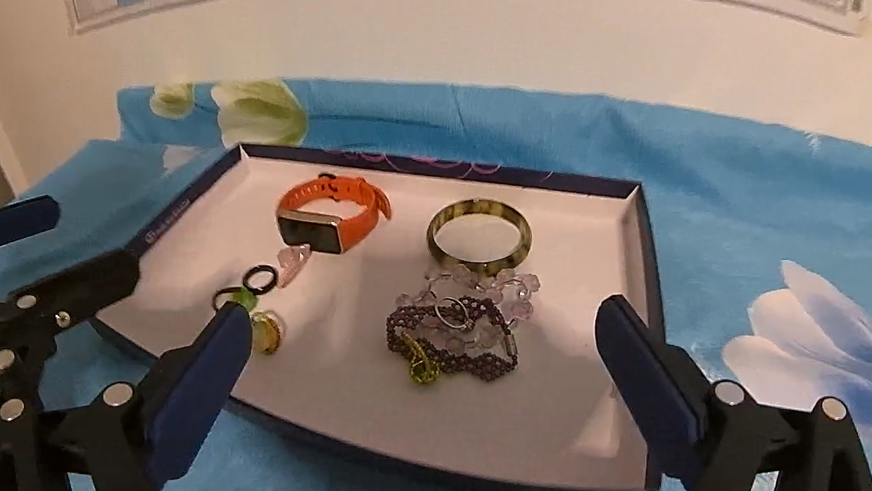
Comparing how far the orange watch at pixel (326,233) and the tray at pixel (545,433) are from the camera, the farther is the orange watch.
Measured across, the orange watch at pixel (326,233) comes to 69 millimetres.
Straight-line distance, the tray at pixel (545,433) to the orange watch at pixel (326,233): 160 millimetres.
